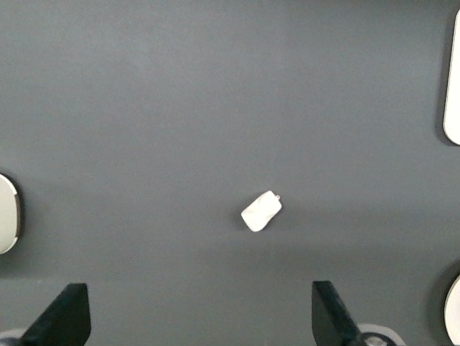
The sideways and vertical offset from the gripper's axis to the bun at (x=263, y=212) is 6.6 centimeters right and 5.0 centimeters down.
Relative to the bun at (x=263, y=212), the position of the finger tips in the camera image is lower.
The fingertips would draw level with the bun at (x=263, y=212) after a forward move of 41.6 centimeters.
